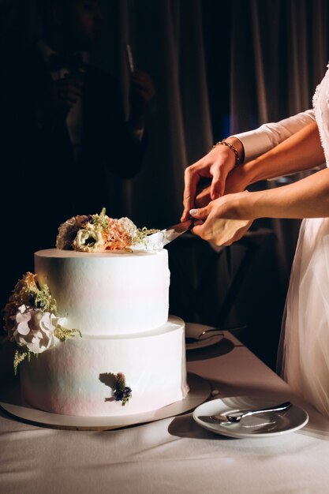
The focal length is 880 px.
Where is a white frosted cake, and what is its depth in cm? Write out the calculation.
Location: (103, 335)
Edge pixels: (35, 253), (160, 406)
Apparent span = √((160 − 35)² + (406 − 253)²) = 198 px
Physical span ≈ 32.9 cm
Depth = focal length × physical span ÷ apparent span = 880 × 32.9 ÷ 198 = 146.2 cm
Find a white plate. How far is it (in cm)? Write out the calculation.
Location: (252, 421)
Edge pixels: (193, 414), (307, 421)
Apparent span = √((307 − 193)² + (421 − 414)²) = 114 px
Physical span ≈ 17.1 cm
Depth = focal length × physical span ÷ apparent span = 880 × 17.1 ÷ 114 = 132.0 cm
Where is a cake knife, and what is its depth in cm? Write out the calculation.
Location: (163, 237)
Edge pixels: (132, 249), (192, 222)
Apparent span = √((192 − 132)² + (249 − 222)²) = 66 px
Physical span ≈ 12.1 cm
Depth = focal length × physical span ÷ apparent span = 880 × 12.1 ÷ 66 = 161.3 cm
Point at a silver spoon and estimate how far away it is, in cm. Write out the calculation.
Location: (248, 413)
Edge pixels: (213, 419), (290, 405)
Apparent span = √((290 − 213)² + (419 − 405)²) = 78 px
Physical span ≈ 11.8 cm
Depth = focal length × physical span ÷ apparent span = 880 × 11.8 ÷ 78 = 133.1 cm
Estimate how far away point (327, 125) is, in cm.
149.5
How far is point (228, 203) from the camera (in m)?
1.517
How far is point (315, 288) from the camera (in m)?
1.506
